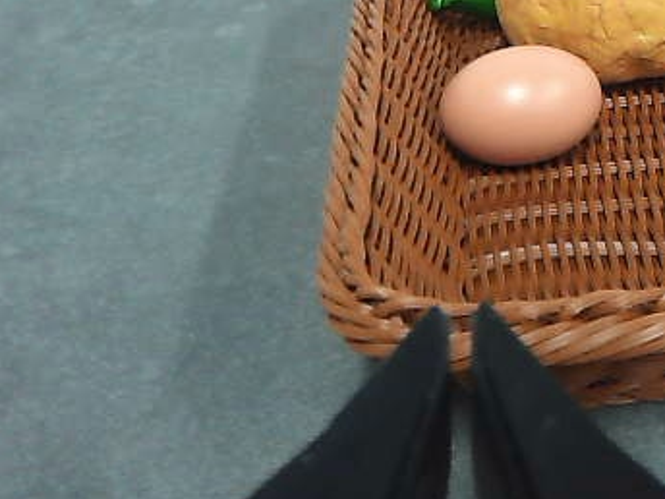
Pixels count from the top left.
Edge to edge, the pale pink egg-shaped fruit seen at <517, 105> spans 6 centimeters.
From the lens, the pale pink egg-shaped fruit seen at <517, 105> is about 31 centimeters away.
